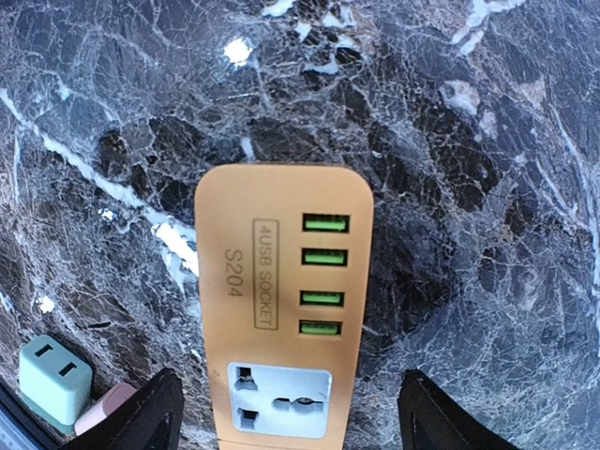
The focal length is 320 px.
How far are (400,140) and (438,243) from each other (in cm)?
4.1

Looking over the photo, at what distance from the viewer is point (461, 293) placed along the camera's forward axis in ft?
0.383

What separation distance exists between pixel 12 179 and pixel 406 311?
0.663 feet

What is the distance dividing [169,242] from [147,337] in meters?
0.050

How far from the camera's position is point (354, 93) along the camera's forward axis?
0.346ft

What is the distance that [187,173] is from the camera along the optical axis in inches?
4.58

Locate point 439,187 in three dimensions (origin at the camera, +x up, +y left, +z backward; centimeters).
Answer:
(1.4, -5.4, -10.9)

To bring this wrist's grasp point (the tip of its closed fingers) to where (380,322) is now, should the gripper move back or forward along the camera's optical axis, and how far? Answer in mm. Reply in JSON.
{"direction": "forward", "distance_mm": 28}

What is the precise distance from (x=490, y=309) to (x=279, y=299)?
0.310 ft

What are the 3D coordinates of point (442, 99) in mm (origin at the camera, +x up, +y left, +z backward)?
(46, -55, -103)

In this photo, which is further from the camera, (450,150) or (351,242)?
(450,150)

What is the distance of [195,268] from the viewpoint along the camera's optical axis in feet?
0.406

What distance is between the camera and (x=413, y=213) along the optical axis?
0.368ft

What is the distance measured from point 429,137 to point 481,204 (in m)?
0.033

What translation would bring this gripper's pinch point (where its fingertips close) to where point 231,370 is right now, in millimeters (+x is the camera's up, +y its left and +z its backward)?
(4, 20, -4)

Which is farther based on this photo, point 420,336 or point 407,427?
point 420,336

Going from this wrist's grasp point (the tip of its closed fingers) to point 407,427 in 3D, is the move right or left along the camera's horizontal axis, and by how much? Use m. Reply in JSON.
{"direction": "right", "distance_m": 0.036}

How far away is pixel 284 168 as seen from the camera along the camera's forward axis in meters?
0.082

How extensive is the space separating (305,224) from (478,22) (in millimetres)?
106

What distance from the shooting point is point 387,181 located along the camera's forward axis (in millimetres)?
111

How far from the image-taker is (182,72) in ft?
0.356

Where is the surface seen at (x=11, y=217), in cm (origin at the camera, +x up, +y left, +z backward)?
(0.4, 15.2, -12.9)

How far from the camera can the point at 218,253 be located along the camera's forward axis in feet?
0.291

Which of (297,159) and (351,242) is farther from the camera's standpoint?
(297,159)

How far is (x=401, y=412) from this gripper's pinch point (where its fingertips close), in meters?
0.038
